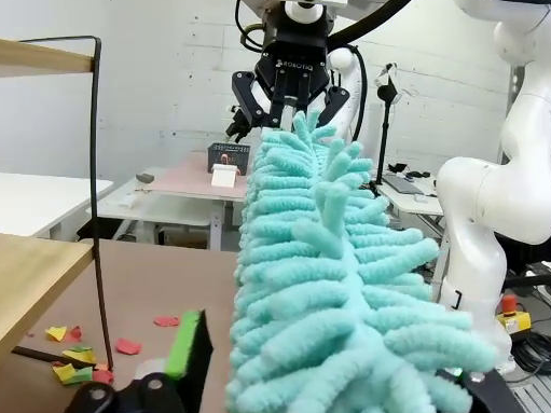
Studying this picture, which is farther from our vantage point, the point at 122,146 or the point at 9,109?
the point at 122,146

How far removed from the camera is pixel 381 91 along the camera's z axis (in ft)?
6.950

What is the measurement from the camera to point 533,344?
2.359ft

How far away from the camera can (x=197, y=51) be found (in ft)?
10.040

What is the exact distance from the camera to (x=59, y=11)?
6.453 feet

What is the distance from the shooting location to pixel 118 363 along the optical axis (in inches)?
16.27

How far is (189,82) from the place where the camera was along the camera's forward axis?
3.132 meters

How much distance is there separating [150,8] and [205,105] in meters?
0.985

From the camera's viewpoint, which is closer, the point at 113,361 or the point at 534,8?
the point at 113,361

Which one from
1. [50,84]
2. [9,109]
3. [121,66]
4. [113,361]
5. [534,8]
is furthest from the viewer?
[121,66]

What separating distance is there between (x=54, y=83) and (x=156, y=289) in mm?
2092

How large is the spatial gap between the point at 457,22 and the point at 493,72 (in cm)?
64.4

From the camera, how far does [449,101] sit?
132.94 inches

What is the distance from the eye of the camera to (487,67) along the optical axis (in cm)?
331.4

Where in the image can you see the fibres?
[331,307]

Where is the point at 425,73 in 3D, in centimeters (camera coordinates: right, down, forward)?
(138.0, -120.5, 326.4)

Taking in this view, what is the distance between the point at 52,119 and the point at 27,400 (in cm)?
223.5

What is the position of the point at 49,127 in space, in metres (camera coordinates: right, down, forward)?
(-1.376, -0.483, 2.075)
